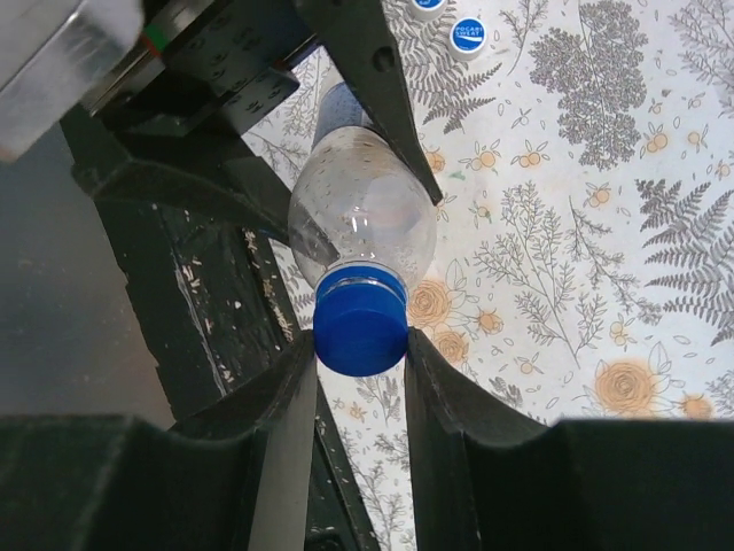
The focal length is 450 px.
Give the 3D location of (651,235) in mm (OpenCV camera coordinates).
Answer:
(224, -35, 351)

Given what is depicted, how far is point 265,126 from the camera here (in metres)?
0.391

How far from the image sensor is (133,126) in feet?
0.460

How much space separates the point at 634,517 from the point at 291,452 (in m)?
0.058

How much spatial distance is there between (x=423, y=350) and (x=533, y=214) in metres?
0.280

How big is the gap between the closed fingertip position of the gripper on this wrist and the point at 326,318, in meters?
0.020

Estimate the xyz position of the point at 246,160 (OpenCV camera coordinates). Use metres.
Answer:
(-0.054, -0.053, 0.199)

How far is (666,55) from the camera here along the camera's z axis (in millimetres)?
345

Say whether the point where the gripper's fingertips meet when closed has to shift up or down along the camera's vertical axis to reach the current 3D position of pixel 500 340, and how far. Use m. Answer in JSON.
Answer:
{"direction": "down", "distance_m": 0.030}

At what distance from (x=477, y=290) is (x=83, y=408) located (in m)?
0.382

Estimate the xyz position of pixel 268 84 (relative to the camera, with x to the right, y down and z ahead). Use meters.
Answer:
(-0.040, -0.079, 0.181)

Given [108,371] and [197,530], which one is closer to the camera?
[197,530]

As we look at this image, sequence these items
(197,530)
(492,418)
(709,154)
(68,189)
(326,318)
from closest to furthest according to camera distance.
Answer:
(197,530), (492,418), (326,318), (709,154), (68,189)

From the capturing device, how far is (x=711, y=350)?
1.139 ft

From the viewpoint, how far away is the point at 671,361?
1.153 feet

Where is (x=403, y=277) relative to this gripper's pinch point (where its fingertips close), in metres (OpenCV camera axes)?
(0.014, -0.020, 0.013)

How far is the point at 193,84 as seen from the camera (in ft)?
0.516

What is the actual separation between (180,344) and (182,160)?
0.960ft

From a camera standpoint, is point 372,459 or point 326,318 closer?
point 326,318

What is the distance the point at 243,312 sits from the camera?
40.3cm

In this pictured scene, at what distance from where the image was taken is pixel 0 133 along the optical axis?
3.15 inches

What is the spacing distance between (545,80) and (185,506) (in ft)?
1.304

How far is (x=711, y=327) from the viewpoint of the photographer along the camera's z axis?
1.138 feet

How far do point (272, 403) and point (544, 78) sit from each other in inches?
14.43

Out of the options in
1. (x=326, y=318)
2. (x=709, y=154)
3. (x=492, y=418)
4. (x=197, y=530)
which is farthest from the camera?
(x=709, y=154)

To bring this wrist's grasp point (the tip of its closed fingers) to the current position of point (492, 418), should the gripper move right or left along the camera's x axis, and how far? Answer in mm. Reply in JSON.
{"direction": "right", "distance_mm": 23}

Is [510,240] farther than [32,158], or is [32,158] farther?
[32,158]
